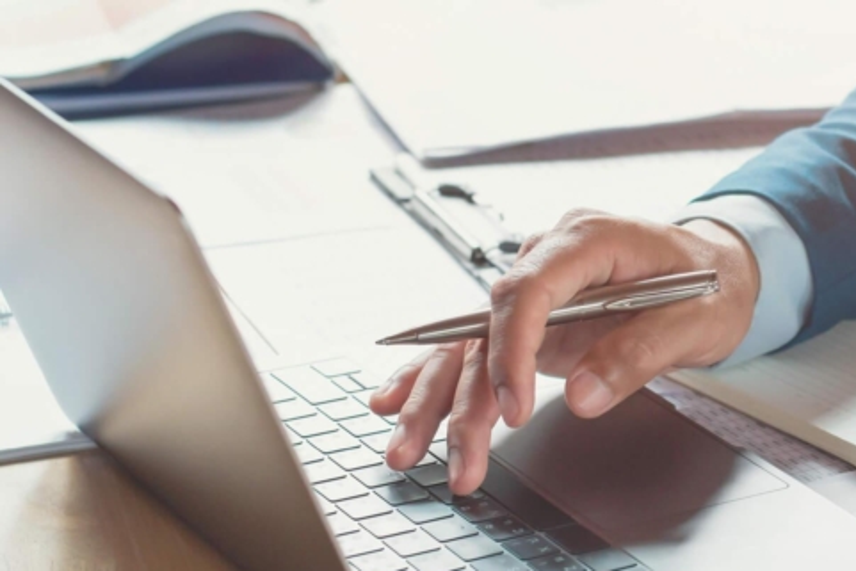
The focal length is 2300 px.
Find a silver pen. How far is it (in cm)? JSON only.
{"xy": [575, 306], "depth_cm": 81.9}
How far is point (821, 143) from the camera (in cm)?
98.6
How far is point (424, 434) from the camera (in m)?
0.787
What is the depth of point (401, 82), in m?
1.265
